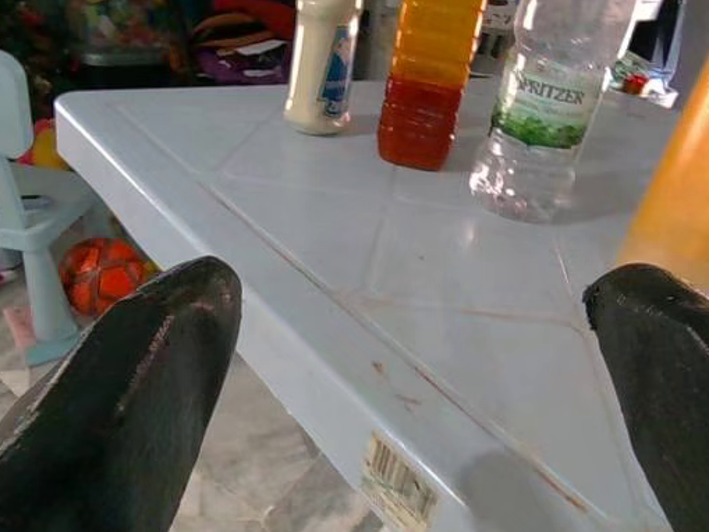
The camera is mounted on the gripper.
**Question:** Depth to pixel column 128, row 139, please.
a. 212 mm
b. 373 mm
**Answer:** b. 373 mm

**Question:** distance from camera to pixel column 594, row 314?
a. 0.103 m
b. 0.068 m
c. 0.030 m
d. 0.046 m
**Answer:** a. 0.103 m

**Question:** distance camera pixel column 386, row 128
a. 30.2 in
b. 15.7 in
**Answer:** b. 15.7 in

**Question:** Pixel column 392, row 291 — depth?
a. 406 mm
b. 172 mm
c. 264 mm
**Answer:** c. 264 mm

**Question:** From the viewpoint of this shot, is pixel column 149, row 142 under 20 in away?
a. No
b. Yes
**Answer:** b. Yes

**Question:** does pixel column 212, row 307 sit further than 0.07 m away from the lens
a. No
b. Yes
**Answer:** b. Yes

